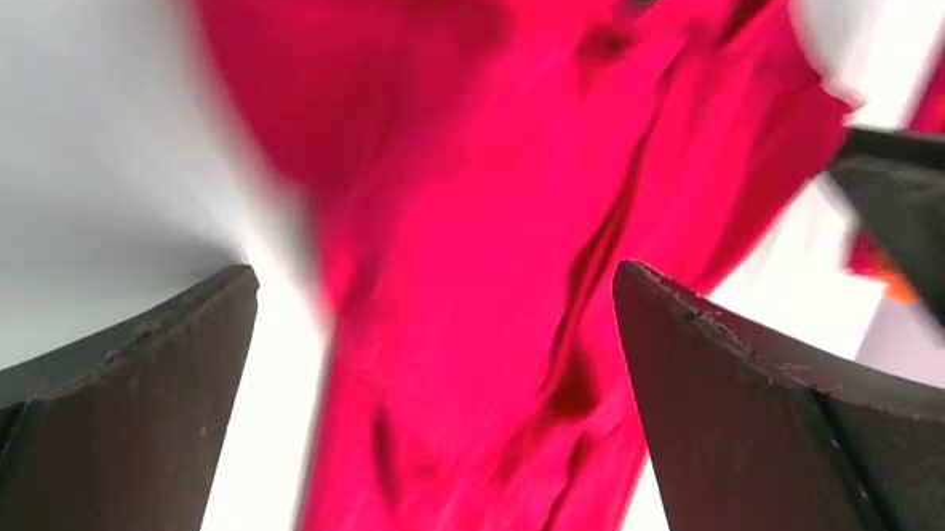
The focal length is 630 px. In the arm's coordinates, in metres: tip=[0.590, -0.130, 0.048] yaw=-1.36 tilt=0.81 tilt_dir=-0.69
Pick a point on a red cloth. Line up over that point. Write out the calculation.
Red cloth: at (482, 181)
Where the gripper would land: (376, 241)
Error right in the image ~ 0.037 m
Error up in the image ~ 0.009 m
Image right, in the arm's axes = (cos(yaw), sin(yaw)) = (cos(-1.36), sin(-1.36)) = (0.209, -0.978)
Image up, in the arm's axes = (-sin(yaw), cos(yaw)) = (0.978, 0.209)
Move = error right * image right + error up * image up = 0.037 * (0.209, -0.978) + 0.009 * (0.978, 0.209) = (0.017, -0.034) m
Goal = tip + move = (0.590, -0.130) + (0.017, -0.034) = (0.607, -0.164) m
Distance to move = sqrt(0.017**2 + (-0.034)**2) = 0.038 m
Lined up already (within 0.02 m)? 0.038 >= 0.02, so no
